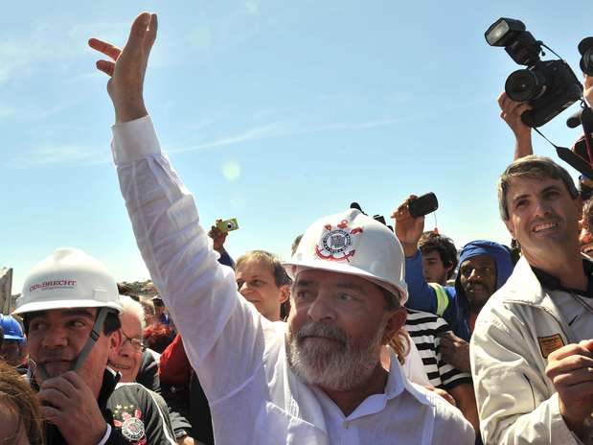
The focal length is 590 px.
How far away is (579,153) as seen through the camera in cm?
364

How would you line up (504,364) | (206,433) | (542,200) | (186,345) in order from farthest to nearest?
1. (206,433)
2. (542,200)
3. (504,364)
4. (186,345)

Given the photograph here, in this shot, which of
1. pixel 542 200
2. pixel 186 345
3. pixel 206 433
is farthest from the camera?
pixel 206 433

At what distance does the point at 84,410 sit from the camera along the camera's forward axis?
2014 millimetres

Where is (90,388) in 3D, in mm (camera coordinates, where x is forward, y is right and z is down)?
(2273, -798, 644)

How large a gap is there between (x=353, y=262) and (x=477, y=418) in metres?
1.66

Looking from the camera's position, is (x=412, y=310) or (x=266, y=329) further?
(x=412, y=310)

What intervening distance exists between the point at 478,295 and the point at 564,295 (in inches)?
56.1

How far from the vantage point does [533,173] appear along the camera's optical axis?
9.68ft

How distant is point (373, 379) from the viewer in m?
2.30

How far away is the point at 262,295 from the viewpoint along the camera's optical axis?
13.8 ft

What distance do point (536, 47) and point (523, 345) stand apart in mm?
2142

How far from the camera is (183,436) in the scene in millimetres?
3635

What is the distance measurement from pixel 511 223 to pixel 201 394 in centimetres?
207

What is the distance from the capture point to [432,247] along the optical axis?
5.41m

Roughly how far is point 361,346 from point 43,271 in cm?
137

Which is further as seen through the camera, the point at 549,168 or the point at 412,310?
the point at 412,310

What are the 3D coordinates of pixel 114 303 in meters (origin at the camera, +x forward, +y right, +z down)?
(2.51, -0.78, 0.35)

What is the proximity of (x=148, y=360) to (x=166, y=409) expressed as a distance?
1.40 m

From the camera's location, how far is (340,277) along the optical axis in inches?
88.1

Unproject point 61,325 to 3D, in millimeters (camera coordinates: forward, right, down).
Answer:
(2383, -953, 418)

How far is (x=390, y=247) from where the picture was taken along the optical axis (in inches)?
92.0

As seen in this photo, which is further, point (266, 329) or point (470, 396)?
point (470, 396)
